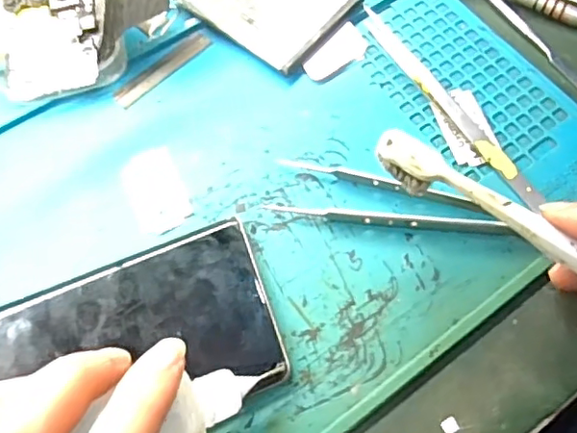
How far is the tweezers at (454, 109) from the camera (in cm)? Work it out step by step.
Opposite edges: (365, 18), (539, 206)
Actual size parallel to the image plane ≈ 12.5 cm
Size in the image = √((539 - 365)² + (206 - 18)²) = 256 px
Focal length ≈ 570 px
Depth = focal length × actual size / size in the image = 570 × 12.5 / 256 = 27.8 cm
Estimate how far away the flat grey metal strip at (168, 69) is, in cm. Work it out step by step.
Opposite edges: (117, 103), (206, 35)
Actual size parallel to the image plane ≈ 5.8 cm
Size in the image = √((206 - 117)² + (103 - 35)²) = 112 px
Depth = focal length × actual size / size in the image = 570 × 5.8 / 112 = 29.5 cm
